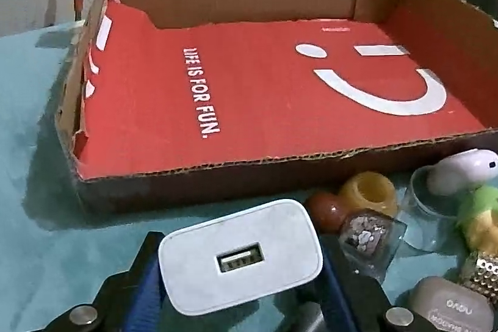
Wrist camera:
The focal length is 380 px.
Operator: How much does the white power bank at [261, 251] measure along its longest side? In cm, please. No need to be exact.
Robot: My estimate is 4 cm.
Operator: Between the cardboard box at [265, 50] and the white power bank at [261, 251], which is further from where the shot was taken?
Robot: I'd go with the cardboard box.
